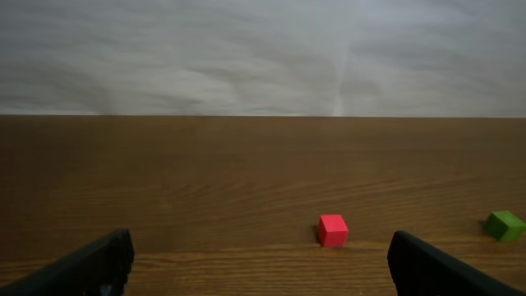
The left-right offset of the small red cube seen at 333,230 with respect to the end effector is 3.0 inches right.
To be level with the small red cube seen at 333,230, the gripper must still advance 6.4 inches.
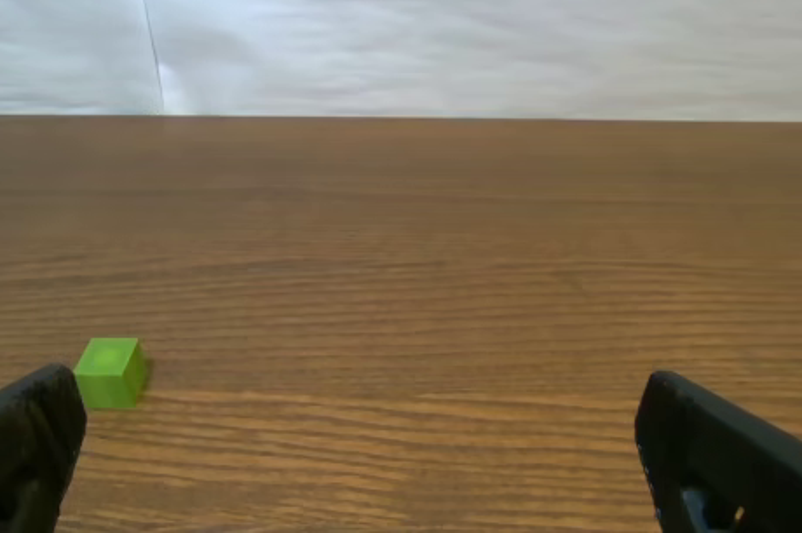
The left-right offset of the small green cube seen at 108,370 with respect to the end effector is 5.1 inches left.
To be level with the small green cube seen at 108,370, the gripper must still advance 5.7 inches.
